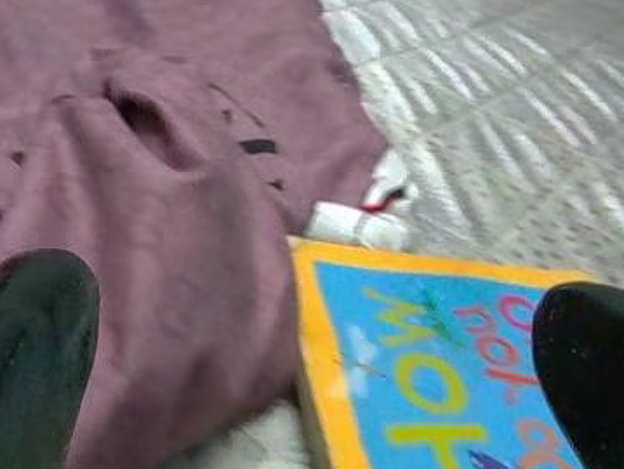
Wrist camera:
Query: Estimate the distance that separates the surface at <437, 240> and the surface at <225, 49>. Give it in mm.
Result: 195 millimetres
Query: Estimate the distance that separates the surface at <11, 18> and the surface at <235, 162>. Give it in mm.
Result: 297 millimetres
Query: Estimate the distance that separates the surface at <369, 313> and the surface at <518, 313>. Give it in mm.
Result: 83 millimetres
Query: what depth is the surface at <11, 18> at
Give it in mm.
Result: 443 millimetres
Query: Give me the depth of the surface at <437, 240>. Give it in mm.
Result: 403 millimetres
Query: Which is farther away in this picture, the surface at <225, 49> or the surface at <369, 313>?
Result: the surface at <225, 49>
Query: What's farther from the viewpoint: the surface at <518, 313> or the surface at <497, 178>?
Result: the surface at <497, 178>
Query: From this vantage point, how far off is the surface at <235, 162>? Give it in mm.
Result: 226 millimetres
